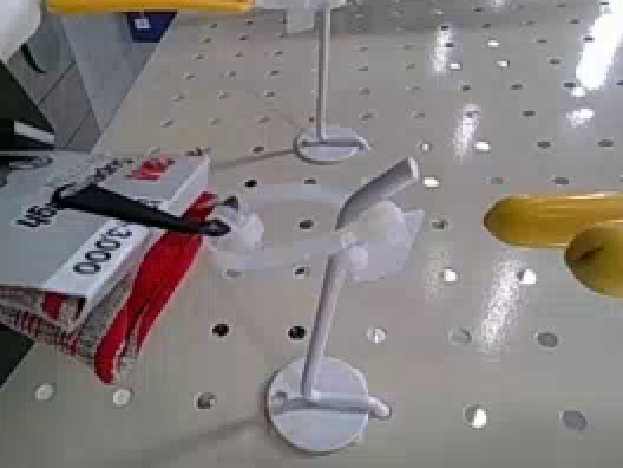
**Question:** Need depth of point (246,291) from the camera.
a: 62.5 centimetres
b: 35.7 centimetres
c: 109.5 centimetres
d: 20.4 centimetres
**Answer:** d

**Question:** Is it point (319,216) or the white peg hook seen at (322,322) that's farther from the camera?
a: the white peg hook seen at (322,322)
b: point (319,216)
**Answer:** b

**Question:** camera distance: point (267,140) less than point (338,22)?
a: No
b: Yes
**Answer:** b

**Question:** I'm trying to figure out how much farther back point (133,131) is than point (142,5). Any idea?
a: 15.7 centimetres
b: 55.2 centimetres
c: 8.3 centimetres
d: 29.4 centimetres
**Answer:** c

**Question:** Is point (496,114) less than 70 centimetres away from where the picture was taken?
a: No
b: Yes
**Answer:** b

